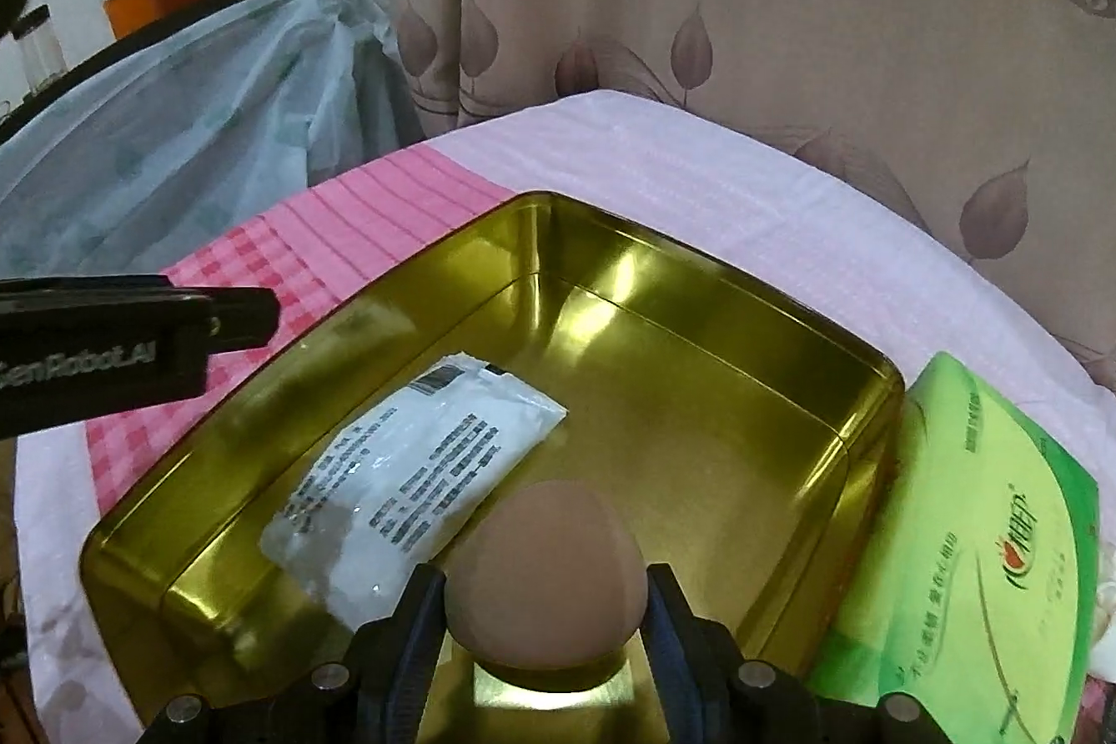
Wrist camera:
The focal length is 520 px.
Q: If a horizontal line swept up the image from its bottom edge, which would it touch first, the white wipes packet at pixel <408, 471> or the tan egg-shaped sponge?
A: the tan egg-shaped sponge
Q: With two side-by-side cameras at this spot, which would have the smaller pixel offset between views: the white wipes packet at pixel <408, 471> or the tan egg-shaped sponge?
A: the white wipes packet
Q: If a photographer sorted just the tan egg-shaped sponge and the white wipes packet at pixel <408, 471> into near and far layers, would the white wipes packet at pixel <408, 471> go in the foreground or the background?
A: the background
